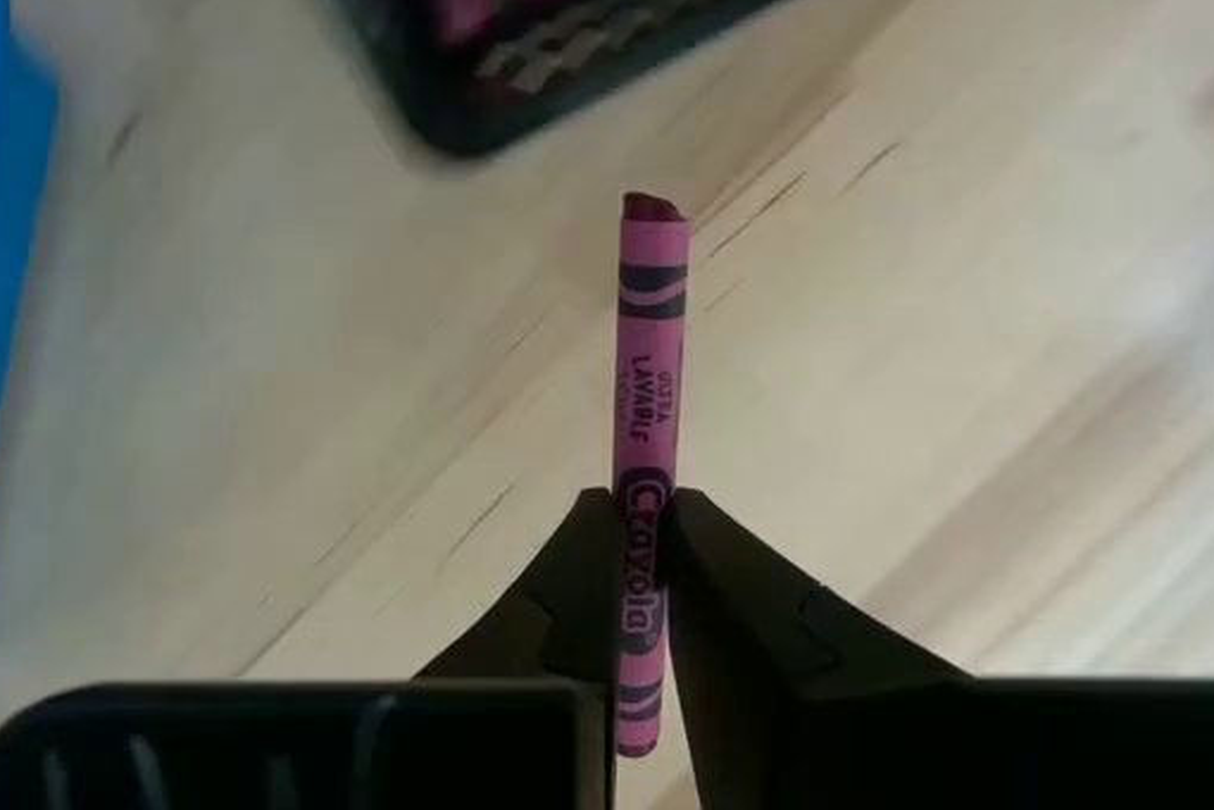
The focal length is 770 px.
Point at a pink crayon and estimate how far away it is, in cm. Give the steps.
Location: (648, 360)
Edge pixels: (637, 757), (657, 199)
Apparent size = √((657 − 637)² + (757 − 199)²) = 558 px
Real size ≈ 7.9 cm
Distance = focal length × real size / apparent size = 770 × 7.9 / 558 = 10.9 cm
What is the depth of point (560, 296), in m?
0.158
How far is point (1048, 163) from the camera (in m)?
0.180
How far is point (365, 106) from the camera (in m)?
0.139
